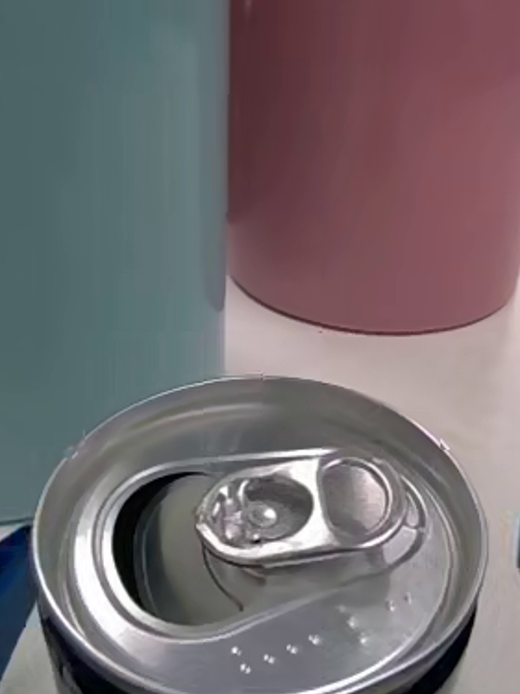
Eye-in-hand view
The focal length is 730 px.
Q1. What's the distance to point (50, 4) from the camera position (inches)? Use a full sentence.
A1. From the lens, point (50, 4) is about 6.0 inches away.

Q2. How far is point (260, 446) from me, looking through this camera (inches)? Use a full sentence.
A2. The camera sees point (260, 446) at a depth of 3.9 inches.

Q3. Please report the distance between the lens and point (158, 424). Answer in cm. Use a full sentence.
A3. Point (158, 424) is at a depth of 10.1 centimeters.

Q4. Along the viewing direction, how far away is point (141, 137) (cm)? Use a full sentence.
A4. The distance from the camera to point (141, 137) is 18.1 centimeters.

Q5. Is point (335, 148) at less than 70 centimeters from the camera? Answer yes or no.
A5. Yes

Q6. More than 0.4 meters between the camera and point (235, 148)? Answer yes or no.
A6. No

